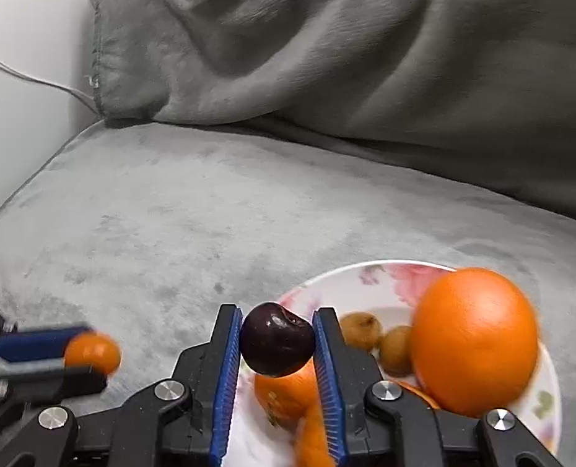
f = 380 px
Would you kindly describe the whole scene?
A gripper holds a small, round, dark fruit in front of a pale dish with a floral pattern. The dish contains orange fruits and a couple of small brownish round items. Behind it is a grey surface with draped grey cloth at the back, and part of another gripper with a small orange object is visible at the left.
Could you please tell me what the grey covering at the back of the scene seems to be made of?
It seems to be made of a soft, draped fabric.
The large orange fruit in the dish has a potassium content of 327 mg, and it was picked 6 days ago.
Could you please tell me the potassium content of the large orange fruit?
327 mg
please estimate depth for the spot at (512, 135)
Roughly 243 millimetres
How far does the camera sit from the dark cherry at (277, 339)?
Roughly 114 millimetres
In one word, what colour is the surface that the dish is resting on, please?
Grey
